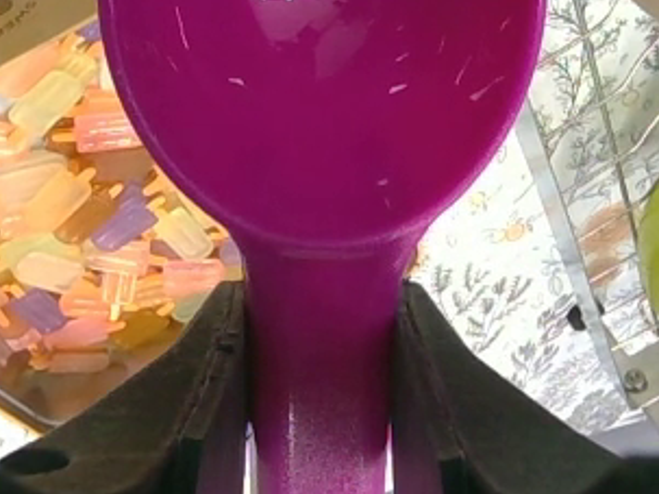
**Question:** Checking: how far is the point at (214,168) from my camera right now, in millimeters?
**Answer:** 113

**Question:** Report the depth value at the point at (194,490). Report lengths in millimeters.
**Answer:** 75

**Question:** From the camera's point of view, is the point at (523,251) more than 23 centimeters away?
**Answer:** yes

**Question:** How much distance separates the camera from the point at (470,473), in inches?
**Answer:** 2.8

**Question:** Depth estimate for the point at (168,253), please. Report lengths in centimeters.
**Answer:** 36.4

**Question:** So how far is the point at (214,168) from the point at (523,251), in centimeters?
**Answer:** 38.6

